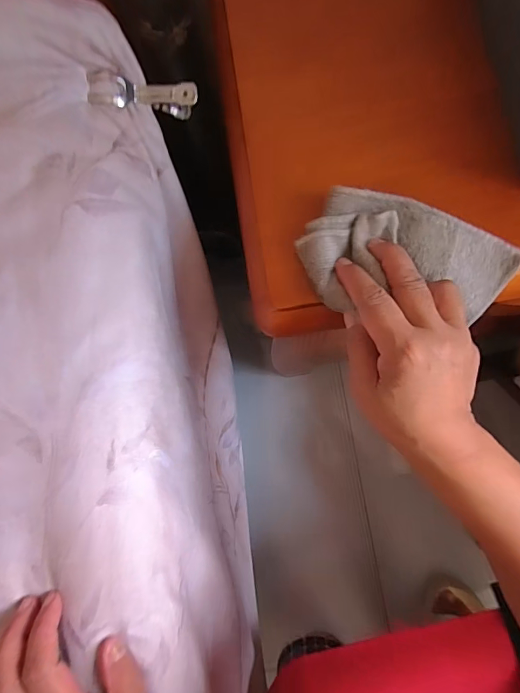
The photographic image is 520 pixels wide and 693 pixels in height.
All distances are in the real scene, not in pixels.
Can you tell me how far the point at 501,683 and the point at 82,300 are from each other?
0.483 metres

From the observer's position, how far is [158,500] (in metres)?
0.282

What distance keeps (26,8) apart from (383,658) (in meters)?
0.623

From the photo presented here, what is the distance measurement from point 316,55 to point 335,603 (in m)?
0.864

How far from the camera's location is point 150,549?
0.268 meters

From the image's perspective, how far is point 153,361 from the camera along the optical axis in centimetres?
30.3

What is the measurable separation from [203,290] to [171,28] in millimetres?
276

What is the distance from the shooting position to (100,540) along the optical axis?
251 mm

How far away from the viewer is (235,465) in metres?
0.506

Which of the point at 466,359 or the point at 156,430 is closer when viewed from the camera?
the point at 466,359

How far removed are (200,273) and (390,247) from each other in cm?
19.6

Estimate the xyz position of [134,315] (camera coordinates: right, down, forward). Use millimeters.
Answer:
(-93, -22, 296)

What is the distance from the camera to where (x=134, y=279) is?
303mm

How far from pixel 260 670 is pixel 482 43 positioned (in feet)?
2.173

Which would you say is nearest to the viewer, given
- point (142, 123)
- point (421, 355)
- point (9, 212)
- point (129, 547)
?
point (421, 355)

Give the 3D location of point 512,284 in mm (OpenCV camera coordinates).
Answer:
(194, -47, 315)

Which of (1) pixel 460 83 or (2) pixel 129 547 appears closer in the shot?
(2) pixel 129 547

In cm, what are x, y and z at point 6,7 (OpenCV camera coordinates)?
(-16.9, -22.6, 27.2)

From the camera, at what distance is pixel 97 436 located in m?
0.259

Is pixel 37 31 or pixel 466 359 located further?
pixel 37 31

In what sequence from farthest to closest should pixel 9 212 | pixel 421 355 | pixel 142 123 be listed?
pixel 142 123, pixel 9 212, pixel 421 355

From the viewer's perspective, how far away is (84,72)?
0.306m

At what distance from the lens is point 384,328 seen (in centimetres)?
24.7
